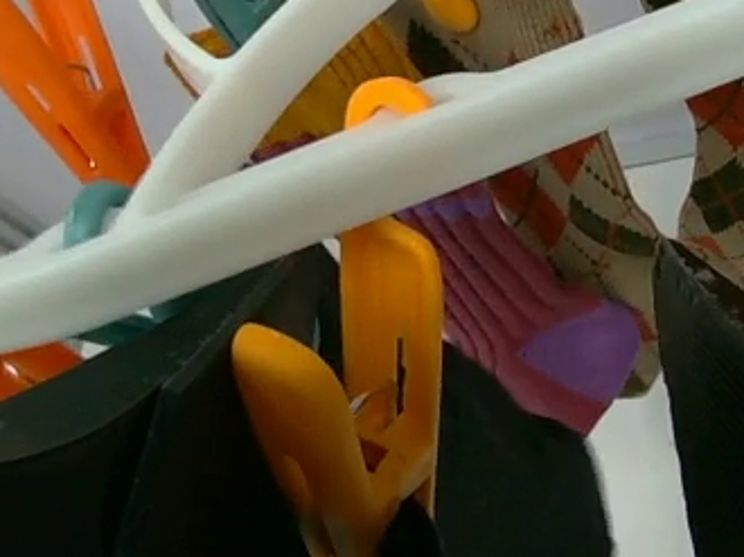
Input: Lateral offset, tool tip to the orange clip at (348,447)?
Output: left: 0.6in
